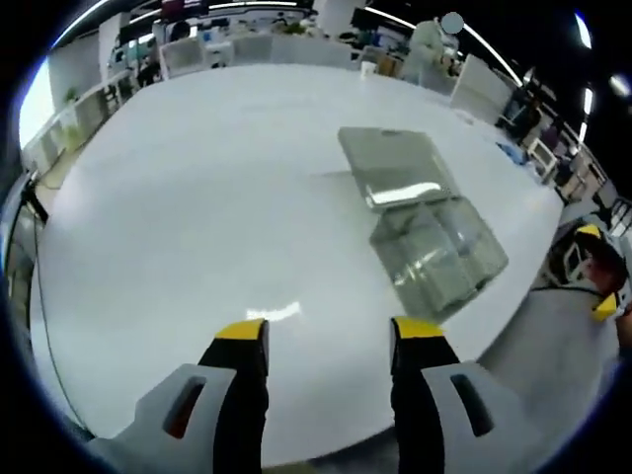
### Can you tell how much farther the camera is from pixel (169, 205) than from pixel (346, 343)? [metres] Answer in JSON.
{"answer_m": 0.049}

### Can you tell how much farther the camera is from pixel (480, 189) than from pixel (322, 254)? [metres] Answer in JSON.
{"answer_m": 0.160}

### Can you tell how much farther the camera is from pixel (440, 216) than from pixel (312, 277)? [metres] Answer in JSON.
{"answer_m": 0.042}

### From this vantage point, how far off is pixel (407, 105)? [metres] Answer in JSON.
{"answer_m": 0.634}

